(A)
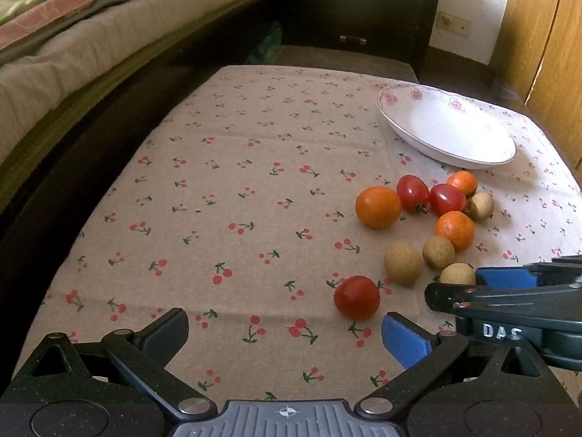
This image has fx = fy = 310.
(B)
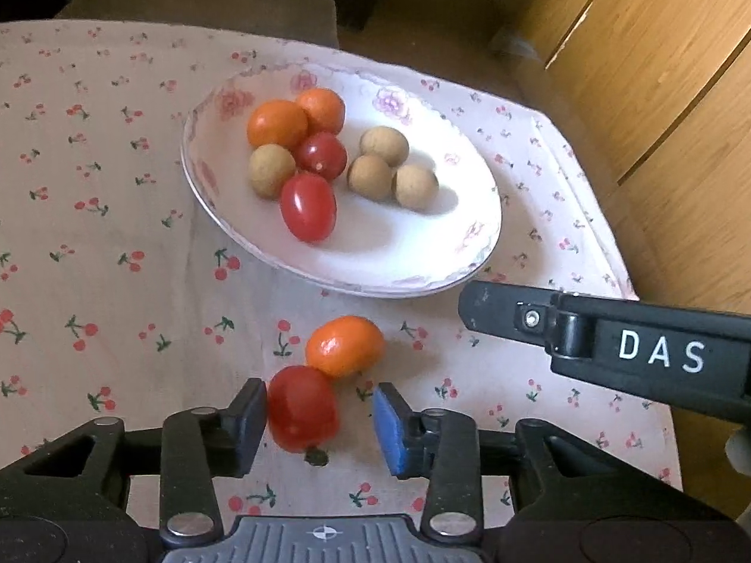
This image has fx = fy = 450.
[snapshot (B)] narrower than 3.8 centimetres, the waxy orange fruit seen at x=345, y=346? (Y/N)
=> Y
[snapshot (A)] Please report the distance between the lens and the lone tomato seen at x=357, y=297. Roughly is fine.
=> It's about 18 centimetres away.
